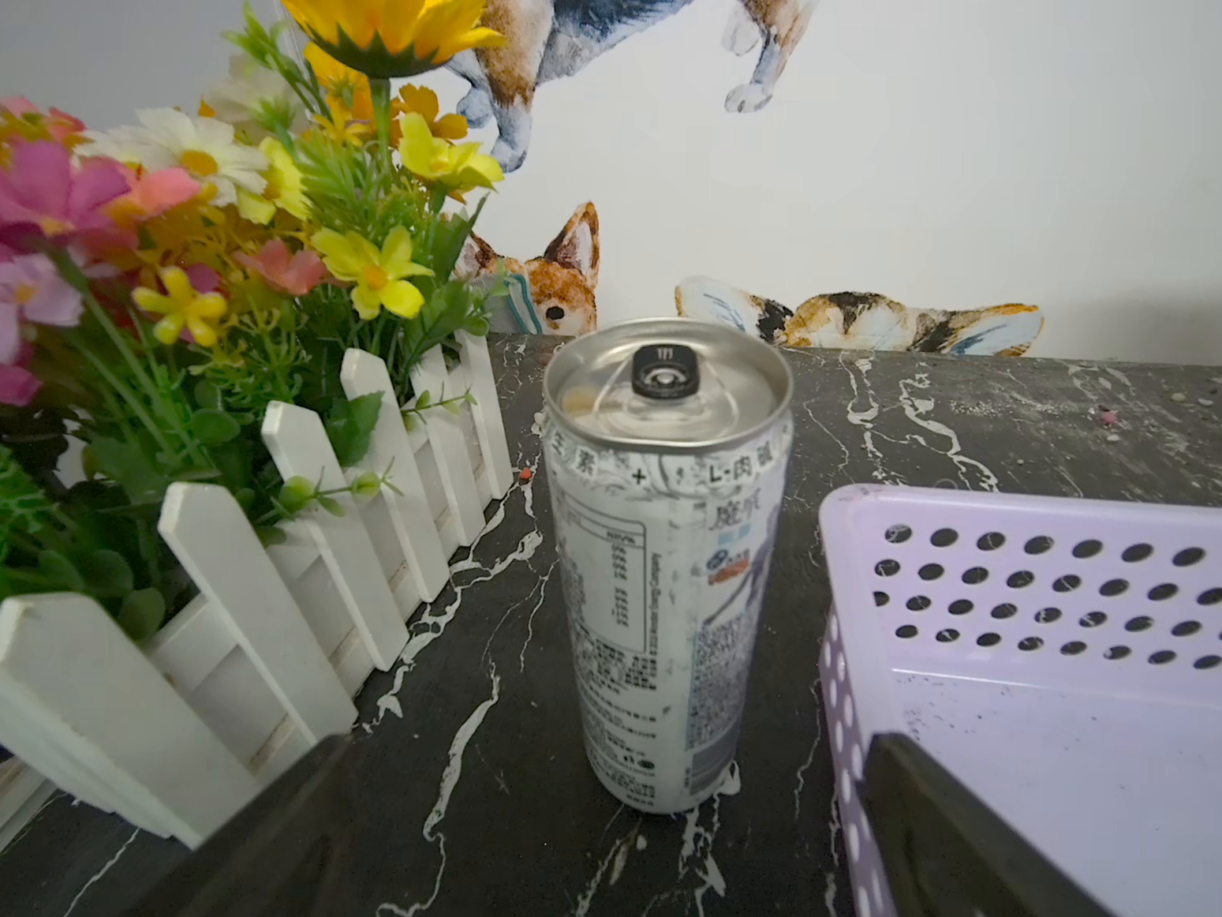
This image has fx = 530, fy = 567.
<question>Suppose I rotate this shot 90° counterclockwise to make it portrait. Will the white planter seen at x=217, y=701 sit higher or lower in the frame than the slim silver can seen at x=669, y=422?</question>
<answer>lower</answer>
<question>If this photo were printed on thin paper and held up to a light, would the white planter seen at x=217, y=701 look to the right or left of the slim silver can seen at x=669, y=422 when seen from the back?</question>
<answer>right</answer>
